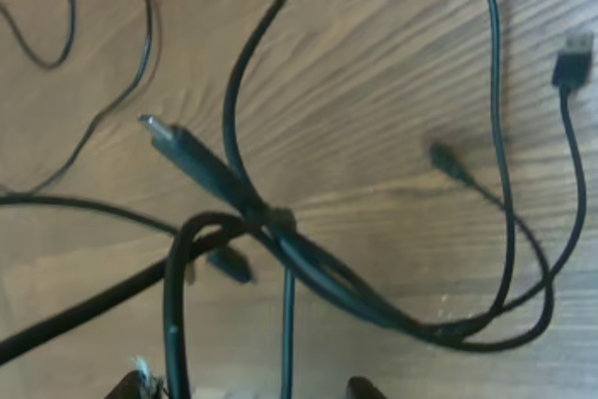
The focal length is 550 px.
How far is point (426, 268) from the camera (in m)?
0.375
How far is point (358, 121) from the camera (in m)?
0.391
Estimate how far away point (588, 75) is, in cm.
29.3
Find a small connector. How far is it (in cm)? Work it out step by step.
Pixel: (576, 55)
Endpoints: (567, 89), (581, 33)
Apparent size = √((581 - 567)² + (89 - 33)²) = 58 px
Real size ≈ 3.0 cm
Depth = focal length × real size / apparent size = 550 × 3.0 / 58 = 28.4 cm
